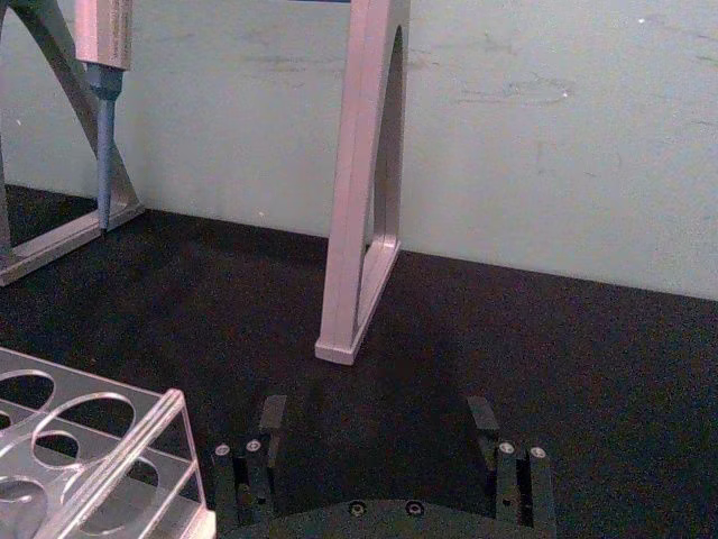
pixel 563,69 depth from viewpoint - 13 inches.
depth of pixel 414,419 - 10 inches.
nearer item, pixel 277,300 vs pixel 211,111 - Pixel 277,300.
